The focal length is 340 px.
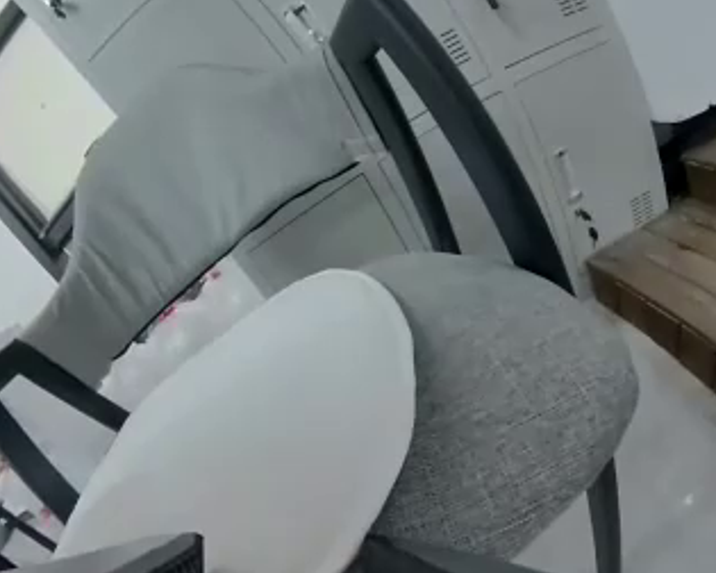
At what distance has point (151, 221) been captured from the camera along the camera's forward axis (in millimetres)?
441

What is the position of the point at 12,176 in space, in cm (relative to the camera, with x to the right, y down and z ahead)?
(-152.6, -61.8, 110.9)

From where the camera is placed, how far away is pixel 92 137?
1152 mm

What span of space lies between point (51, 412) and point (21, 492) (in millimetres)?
1330

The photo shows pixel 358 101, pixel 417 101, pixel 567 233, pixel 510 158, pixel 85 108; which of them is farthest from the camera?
pixel 85 108

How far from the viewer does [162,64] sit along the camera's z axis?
519 mm

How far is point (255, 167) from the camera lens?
1.411 ft

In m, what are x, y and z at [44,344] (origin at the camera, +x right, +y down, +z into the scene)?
(-0.377, 0.054, 0.306)

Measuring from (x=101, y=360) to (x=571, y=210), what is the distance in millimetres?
906

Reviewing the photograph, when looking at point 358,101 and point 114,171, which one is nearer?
point 358,101

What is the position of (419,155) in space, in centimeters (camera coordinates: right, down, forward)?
(5.5, -11.4, 30.9)

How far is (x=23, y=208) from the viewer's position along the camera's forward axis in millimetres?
1146

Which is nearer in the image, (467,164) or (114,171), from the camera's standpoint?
(467,164)

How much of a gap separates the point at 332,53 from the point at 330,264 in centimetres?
44.0

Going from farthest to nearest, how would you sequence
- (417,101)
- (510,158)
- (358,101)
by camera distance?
(417,101) → (358,101) → (510,158)

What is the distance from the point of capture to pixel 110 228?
42.2 cm

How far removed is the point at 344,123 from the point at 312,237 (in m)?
0.343

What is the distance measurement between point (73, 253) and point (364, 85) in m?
0.440

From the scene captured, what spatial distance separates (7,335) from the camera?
0.876 m

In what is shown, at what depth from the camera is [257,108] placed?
15.51 inches

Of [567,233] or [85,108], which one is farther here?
[85,108]

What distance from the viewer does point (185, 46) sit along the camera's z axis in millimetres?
516

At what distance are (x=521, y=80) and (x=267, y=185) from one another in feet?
1.728
